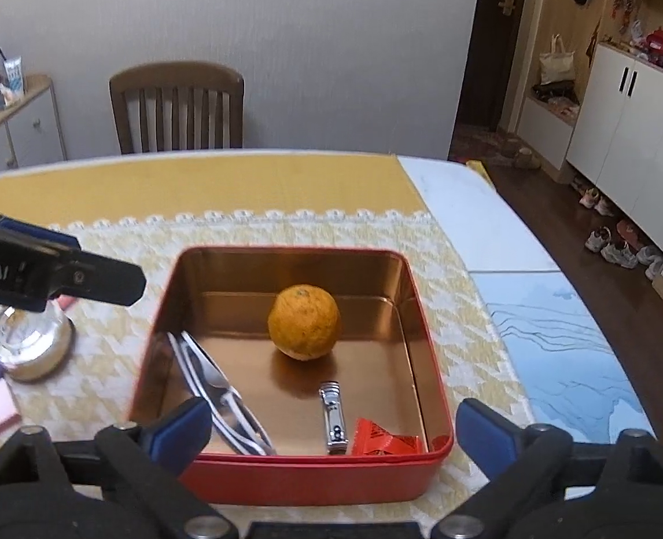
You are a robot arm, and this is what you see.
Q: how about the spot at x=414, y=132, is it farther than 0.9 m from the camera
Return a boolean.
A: true
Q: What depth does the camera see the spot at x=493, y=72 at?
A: It's about 2.752 m away.
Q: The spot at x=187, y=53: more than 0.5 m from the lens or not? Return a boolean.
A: true
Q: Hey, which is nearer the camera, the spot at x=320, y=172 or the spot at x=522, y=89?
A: The nearer one is the spot at x=320, y=172.
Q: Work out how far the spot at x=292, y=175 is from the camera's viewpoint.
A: Maybe 0.569 m.
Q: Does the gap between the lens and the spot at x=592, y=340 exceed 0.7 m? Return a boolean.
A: false
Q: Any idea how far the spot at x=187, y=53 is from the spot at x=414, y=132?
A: Straight line: 0.762 m.
